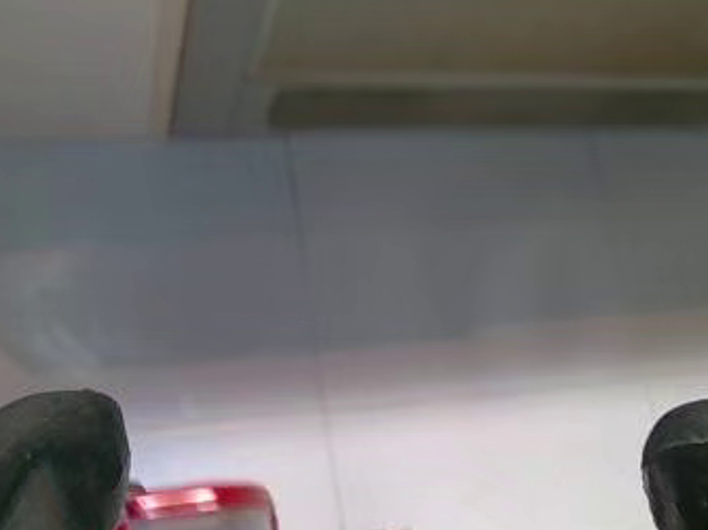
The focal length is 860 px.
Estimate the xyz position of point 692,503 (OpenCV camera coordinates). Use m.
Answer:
(0.035, 0.025, 0.088)

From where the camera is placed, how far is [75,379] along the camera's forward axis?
24.19 inches

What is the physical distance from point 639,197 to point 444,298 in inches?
9.16

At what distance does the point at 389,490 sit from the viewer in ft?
2.158

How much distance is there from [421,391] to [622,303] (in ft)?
0.736

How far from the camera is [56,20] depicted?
54.0 centimetres

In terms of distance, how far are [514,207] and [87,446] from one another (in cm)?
74.6

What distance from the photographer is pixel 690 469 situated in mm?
88

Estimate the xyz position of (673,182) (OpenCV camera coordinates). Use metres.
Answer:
(0.309, -0.078, 0.854)

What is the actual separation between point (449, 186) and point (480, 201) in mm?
33

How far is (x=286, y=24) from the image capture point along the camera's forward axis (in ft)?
1.907

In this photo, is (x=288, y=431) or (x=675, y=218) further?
(x=675, y=218)

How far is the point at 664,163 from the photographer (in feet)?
2.819

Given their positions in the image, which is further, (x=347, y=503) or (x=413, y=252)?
(x=413, y=252)

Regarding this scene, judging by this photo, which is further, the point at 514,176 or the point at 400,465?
the point at 514,176

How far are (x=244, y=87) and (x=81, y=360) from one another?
234mm

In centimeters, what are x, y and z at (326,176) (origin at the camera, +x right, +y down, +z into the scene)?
(-2.4, -7.5, 74.9)

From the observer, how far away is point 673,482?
91mm

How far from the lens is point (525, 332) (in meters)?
0.767

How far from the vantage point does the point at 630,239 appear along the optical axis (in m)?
0.825

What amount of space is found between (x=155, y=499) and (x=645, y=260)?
1.920 feet
